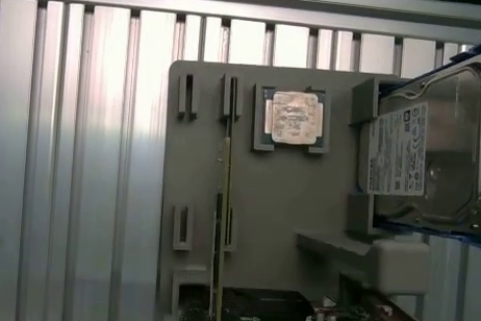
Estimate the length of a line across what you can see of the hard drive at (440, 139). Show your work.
Physical size ≈ 10.4 cm
Opposite edges: (440, 69), (440, 233)
Size in pixels = 233 − 69 = 164 px
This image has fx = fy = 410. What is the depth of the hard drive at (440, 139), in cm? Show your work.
Distance = focal length × physical size ÷ size in pixels = 410 × 10.4 ÷ 164 = 26.0 cm
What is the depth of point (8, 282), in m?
0.347
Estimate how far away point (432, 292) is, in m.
0.376
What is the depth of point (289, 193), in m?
0.356
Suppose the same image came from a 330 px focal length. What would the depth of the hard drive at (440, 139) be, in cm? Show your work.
Distance = focal length × physical size ÷ size in pixels = 330 × 10.4 ÷ 164 = 20.9 cm
